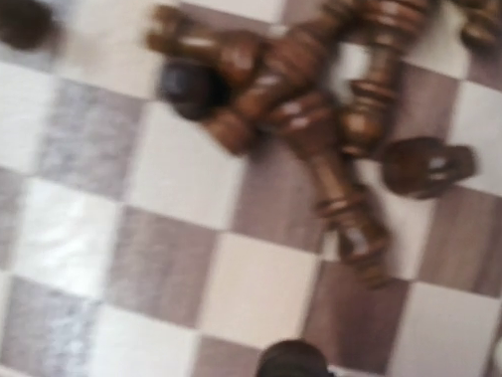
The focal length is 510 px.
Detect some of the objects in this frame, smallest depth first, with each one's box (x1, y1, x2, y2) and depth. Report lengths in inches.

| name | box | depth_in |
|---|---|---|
| brown wooden chess piece | [381, 137, 476, 199] | 4.5 |
| brown wooden chess piece | [158, 60, 231, 121] | 4.7 |
| brown wooden chess piece | [267, 91, 390, 287] | 5.0 |
| brown wooden chess piece | [146, 5, 268, 91] | 5.0 |

